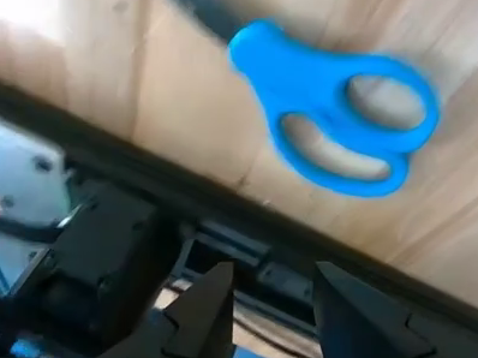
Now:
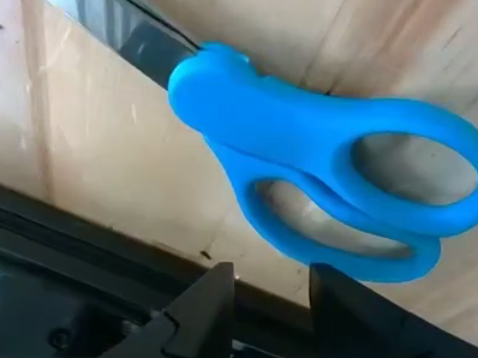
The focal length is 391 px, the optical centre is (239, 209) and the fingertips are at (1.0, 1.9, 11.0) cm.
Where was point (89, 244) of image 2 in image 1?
[159, 170]
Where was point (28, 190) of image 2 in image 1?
[116, 128]
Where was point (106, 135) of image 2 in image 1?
[181, 85]
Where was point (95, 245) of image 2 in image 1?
[163, 171]
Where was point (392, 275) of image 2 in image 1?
[378, 189]
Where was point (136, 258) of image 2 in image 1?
[192, 183]
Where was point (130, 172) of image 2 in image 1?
[194, 114]
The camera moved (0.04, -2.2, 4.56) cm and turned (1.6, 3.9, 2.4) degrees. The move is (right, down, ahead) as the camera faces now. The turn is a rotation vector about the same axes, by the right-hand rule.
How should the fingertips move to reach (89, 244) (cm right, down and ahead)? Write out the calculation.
Match in image 1: (159, 170)
Lens distortion: small
Without the rotation = (159, 170) rotated by (-1.6, -3.9, -2.4) degrees = (130, 184)
Disparity in y = 184 - 244 = -60 px
Pixels from centre = 184 - 209 = -25 px
Depth = (focal length * move down - pixels from centre * move ahead) / disparity = (391 * (-2.2) - (-25) * 4.56) / (-60) = (-860.2 - (-114)) / (-60) = -746.2 / (-60) = 12.4 cm
Right of the camera = (x - centre x) * depth / focal length = (89 - 239) * 12.4 / 391 = -4.8 cm
Down from the camera = (y - centre y) * depth / focal length = (244 - 209) * 12.4 / 391 = 1.1 cm
From the fingertips = (right, down, depth) - fingertips = (-4.8, 1.1, 12.4) - (1.0, 1.9, 11.0) = (-5.8, -0.8, 1.4) cm
Would the fingertips close on that exact spot? no
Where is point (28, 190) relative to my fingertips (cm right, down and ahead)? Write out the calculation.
Match in image 1: (116, 128)
Lens distortion: small
Without the rotation = (116, 128) rotated by (-1.6, -3.9, -2.4) degrees = (84, 143)
Disparity in x = 84 - 28 = 56 px
Pixels from centre = 84 - 239 = -155 px
Depth = (focal length * move right - pixels from centre * move ahead) / disparity = (391 * 0.04 - (-155) * 4.56) / 56 = (15.64 - (-706.8)) / 56 = 722.44 / 56 = 12.9 cm
Right of the camera = (x - centre x) * depth / focal length = (28 - 239) * 12.9 / 391 = -7.0 cm
Down from the camera = (y - centre y) * depth / focal length = (190 - 209) * 12.9 / 391 = -0.6 cm
From the fingertips = (right, down, depth) - fingertips = (-7.0, -0.6, 12.9) - (1.0, 1.9, 11.0) = (-8.0, -2.5, 1.9) cm
Would the fingertips close on that exact spot? no
